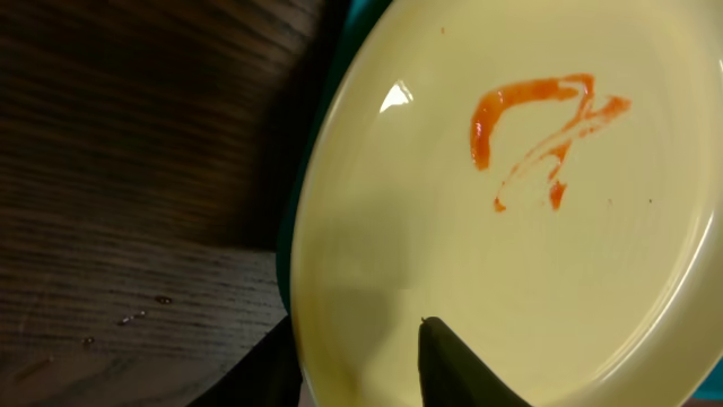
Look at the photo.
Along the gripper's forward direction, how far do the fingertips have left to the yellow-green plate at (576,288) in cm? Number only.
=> 3.7
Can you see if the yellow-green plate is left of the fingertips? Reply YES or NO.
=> NO
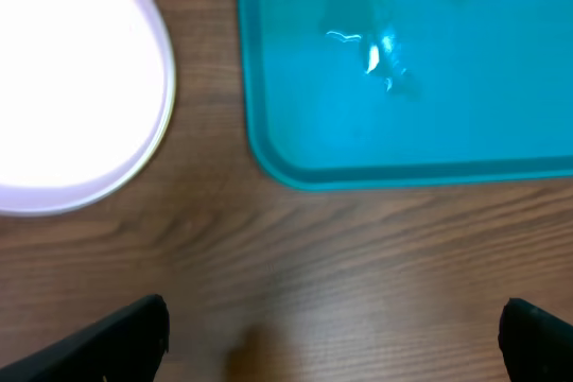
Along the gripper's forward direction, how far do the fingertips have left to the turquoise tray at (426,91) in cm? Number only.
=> 21.5
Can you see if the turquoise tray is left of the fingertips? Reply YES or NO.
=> NO
